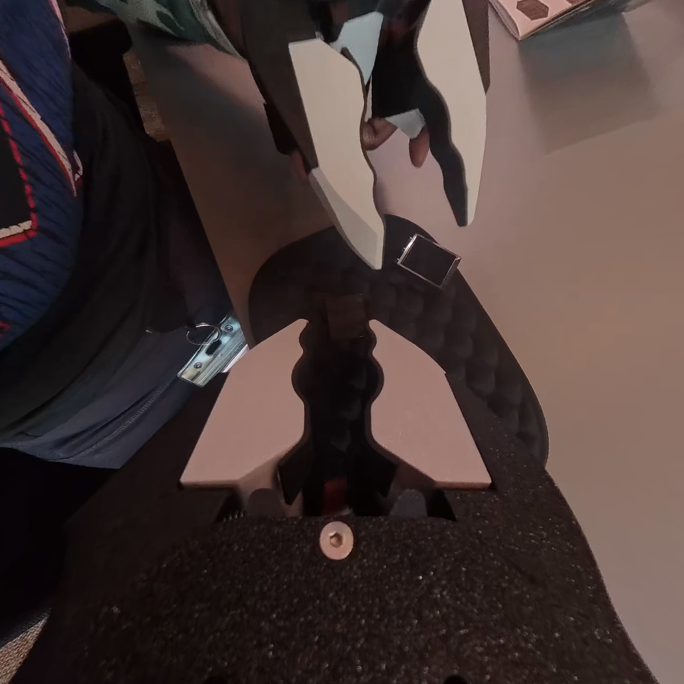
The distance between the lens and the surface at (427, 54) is 119 millimeters.
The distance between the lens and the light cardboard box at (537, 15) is 245 millimeters.
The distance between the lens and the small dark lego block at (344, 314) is 152 millimeters.
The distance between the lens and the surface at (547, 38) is 249 millimeters.
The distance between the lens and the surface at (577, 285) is 194 millimeters.
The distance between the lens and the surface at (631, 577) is 154 millimeters.
